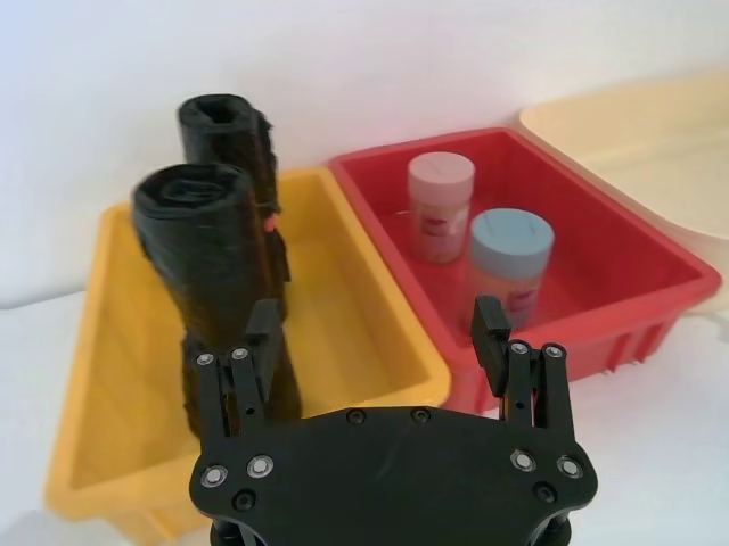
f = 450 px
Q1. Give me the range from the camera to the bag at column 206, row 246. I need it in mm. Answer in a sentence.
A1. The bag at column 206, row 246 has a depth from the camera of 175mm.

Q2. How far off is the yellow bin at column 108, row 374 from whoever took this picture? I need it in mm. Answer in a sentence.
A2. Along the camera's viewing axis, the yellow bin at column 108, row 374 is 257mm out.

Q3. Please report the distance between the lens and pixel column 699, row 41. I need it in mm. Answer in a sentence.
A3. Seen from the camera, pixel column 699, row 41 lies at a depth of 484mm.

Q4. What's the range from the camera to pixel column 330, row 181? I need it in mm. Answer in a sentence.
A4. The scene depth at pixel column 330, row 181 is 372mm.

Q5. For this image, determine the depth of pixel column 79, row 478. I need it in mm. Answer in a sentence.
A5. From the viewpoint of this photo, pixel column 79, row 478 is 195mm away.

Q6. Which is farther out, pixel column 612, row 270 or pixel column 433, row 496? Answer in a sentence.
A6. Of pixel column 612, row 270 and pixel column 433, row 496, the one with the larger depth is pixel column 612, row 270.

